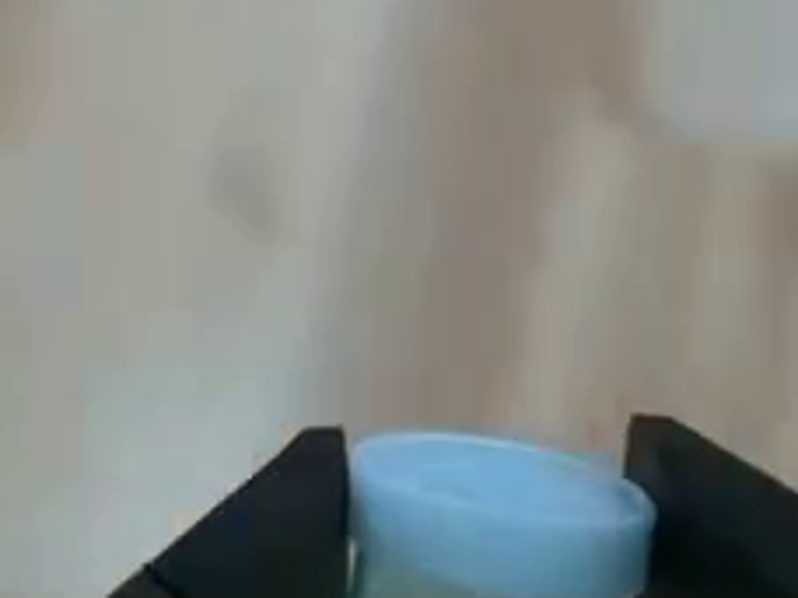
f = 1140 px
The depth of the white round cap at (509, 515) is 9.1 centimeters.
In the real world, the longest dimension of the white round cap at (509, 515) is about 2.4 centimeters.
